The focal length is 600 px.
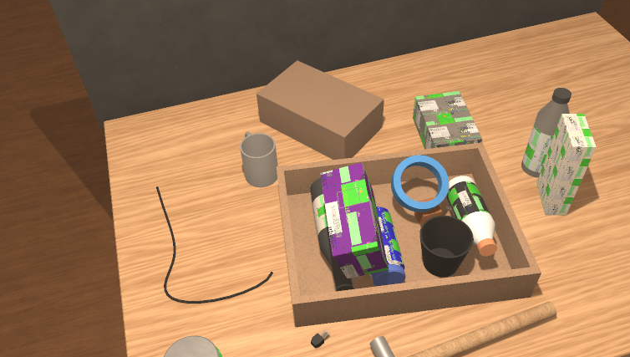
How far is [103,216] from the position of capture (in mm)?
2066

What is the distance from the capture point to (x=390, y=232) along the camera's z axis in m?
1.051

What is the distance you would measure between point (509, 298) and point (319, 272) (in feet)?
1.063

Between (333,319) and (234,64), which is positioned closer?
(333,319)

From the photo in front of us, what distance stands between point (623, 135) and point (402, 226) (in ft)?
1.754

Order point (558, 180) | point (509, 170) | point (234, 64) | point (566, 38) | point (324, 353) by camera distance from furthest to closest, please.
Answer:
point (566, 38) → point (234, 64) → point (509, 170) → point (558, 180) → point (324, 353)

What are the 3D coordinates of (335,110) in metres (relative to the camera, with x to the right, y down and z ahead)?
(0.042, -0.139, 1.232)

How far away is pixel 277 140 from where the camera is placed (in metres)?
1.298

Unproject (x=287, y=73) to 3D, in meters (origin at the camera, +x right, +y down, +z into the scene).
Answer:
(-0.062, -0.231, 1.320)

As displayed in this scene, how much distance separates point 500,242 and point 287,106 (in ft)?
1.628

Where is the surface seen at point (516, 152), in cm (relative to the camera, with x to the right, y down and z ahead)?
(41.6, -5.3, 124.9)

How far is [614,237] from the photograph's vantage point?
1.098m

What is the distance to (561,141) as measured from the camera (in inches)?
41.51

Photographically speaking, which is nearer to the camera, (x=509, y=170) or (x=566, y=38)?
(x=509, y=170)

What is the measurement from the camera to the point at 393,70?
1.444 meters

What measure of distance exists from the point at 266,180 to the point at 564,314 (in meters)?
0.588

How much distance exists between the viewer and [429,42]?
1.481m

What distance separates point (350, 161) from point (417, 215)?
16.0 cm

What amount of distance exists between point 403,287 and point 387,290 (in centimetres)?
2.7

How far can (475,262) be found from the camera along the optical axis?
106.8 centimetres

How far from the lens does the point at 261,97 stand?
1.273m

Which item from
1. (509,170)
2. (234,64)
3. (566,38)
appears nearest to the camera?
(509,170)

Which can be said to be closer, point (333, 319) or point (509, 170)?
point (333, 319)
